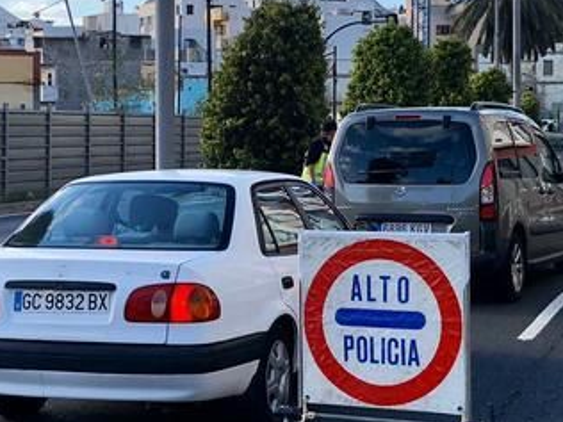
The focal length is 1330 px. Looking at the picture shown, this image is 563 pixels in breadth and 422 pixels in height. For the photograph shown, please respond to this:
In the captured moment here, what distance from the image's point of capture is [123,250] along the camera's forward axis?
7.15 metres

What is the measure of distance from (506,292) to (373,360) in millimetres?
7096

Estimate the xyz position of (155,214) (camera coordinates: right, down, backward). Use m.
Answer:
(-0.69, 0.02, -7.45)

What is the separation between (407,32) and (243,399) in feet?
88.0

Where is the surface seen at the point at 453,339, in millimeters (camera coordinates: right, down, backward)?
(681, 510, -5225)

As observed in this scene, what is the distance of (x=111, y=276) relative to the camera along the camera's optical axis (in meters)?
6.76

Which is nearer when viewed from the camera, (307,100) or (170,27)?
(170,27)

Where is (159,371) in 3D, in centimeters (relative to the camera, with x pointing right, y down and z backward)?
(-60, 79, -662)

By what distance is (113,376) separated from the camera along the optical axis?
6.69 meters

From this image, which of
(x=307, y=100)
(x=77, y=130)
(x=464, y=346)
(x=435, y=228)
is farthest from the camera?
(x=77, y=130)

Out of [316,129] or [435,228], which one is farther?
[316,129]

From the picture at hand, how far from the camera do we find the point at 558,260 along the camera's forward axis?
46.9 feet

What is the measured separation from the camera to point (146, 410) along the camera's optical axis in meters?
8.04

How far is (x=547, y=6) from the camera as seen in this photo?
56.9 m

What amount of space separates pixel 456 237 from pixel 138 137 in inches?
1345

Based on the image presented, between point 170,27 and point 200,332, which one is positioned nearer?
point 200,332

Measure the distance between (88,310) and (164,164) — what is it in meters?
7.02

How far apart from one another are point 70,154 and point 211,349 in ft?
94.6

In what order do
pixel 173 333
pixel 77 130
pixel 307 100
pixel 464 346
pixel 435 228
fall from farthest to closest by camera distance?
1. pixel 77 130
2. pixel 307 100
3. pixel 435 228
4. pixel 173 333
5. pixel 464 346

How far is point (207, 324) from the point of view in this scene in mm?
6708

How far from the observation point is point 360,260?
539 centimetres

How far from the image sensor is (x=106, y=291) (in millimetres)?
6767

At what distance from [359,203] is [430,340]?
704 cm
